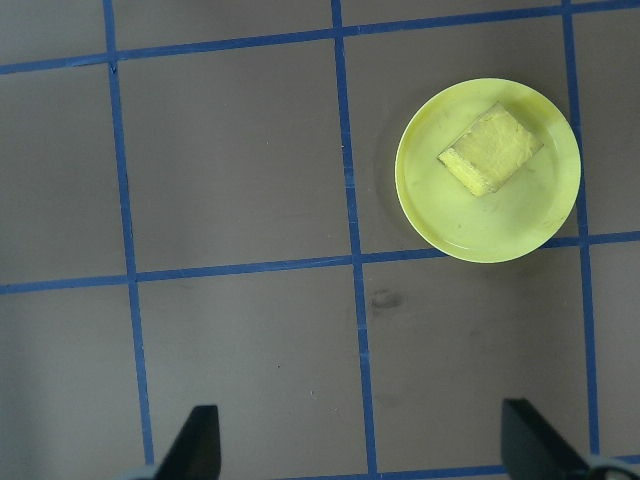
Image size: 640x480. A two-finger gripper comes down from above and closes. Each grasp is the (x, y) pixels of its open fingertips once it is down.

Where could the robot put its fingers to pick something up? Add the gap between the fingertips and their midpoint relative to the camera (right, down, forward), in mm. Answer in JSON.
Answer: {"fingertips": [[454, 128], [518, 175]], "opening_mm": 81, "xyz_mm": [166, -89, 472]}

